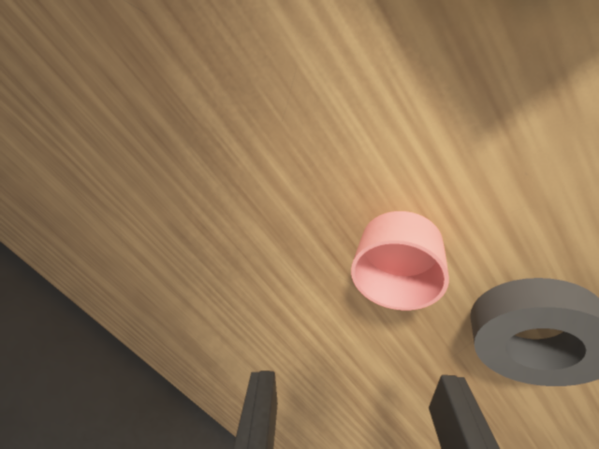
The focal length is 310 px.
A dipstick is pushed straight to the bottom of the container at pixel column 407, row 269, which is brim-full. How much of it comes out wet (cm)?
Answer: roughly 2 centimetres
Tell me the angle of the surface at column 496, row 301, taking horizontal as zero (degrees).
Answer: roughly 90 deg
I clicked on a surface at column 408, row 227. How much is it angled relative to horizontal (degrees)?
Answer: roughly 87 deg
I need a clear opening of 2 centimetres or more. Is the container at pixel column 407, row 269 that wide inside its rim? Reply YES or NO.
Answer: YES
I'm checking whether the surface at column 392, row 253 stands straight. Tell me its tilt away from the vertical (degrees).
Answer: roughly 90 deg
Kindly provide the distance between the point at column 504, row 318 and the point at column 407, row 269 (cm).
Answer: roughly 5 centimetres
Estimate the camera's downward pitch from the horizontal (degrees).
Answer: roughly 51 deg
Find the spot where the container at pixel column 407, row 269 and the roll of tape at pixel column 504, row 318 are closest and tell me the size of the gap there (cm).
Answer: roughly 3 centimetres
